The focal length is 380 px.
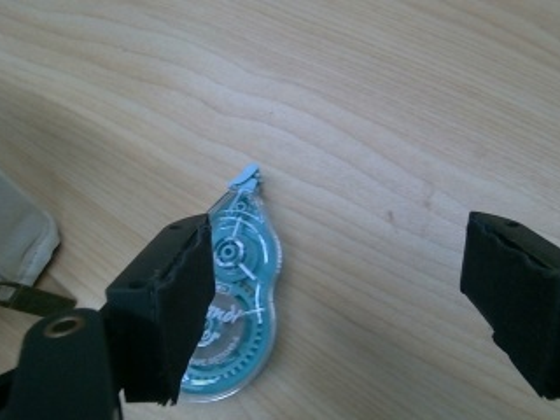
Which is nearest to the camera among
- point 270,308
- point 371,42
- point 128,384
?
point 128,384

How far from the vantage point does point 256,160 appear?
18.0 cm

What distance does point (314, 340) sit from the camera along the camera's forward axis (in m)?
0.151

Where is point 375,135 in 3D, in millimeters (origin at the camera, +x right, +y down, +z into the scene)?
(45, -35, 178)

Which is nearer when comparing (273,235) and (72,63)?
(273,235)

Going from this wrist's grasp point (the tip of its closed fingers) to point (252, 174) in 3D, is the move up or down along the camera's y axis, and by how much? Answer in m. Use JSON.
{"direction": "up", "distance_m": 0.022}

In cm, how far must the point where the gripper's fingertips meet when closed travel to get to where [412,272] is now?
6.2

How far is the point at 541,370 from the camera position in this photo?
0.221 ft

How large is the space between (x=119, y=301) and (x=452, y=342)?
12.8cm

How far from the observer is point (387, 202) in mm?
166

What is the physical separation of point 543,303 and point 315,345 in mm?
97

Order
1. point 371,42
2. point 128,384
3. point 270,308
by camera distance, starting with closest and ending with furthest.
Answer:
point 128,384 < point 270,308 < point 371,42

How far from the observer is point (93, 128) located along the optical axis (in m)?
0.195

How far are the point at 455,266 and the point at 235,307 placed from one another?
92mm

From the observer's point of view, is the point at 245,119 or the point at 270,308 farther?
the point at 245,119

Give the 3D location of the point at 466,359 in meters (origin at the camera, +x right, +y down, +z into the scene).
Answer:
(0.072, 0.058, 0.142)

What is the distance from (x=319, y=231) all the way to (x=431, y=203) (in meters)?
0.051

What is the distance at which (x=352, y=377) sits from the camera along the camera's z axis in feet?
0.474

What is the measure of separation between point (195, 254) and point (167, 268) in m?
0.012

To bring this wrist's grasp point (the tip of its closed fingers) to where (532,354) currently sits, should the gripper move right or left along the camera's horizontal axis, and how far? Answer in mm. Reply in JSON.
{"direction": "right", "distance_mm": 32}

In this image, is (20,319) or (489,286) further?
(20,319)

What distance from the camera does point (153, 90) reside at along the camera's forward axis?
0.199m

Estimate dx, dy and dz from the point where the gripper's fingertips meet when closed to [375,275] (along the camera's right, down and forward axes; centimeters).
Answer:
(2.3, 2.1, 4.5)

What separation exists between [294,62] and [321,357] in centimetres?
14.3

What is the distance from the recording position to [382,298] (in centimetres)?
15.3

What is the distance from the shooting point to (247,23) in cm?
20.7

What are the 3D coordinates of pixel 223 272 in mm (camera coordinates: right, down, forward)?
(-22, 25, 153)
